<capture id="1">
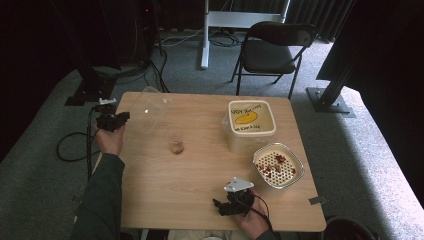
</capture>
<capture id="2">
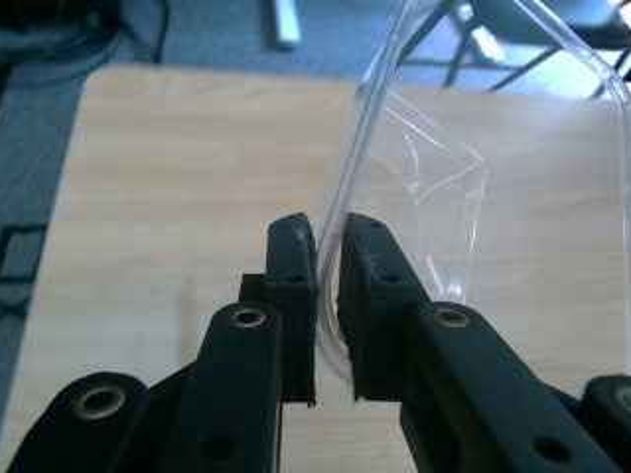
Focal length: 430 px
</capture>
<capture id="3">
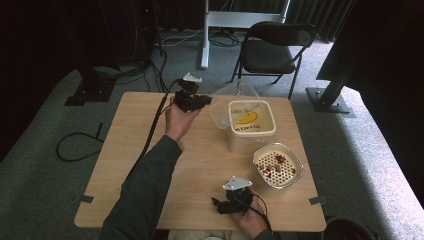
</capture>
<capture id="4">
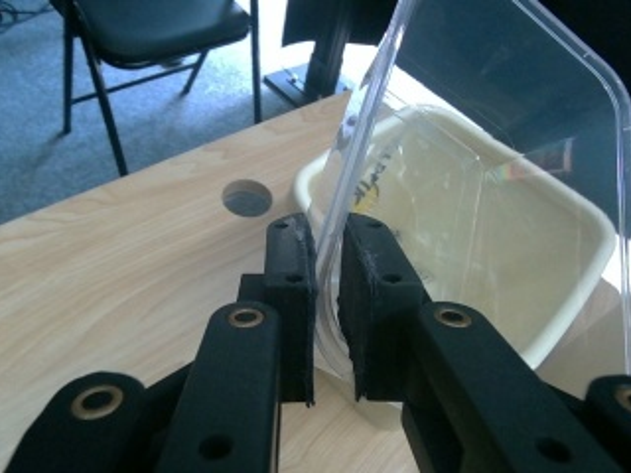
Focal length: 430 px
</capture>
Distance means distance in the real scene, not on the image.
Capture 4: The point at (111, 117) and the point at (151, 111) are 0.472 m apart.
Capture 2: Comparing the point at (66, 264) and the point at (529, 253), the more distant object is the point at (529, 253).
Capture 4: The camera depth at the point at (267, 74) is 1.567 m.
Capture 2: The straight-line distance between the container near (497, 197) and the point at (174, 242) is 0.233 m.
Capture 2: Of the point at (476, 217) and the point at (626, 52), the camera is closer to the point at (476, 217).
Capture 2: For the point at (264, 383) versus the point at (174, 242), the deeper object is the point at (174, 242).
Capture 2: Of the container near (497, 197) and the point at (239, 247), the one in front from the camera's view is the point at (239, 247).
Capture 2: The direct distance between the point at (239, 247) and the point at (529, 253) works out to 0.196 m.
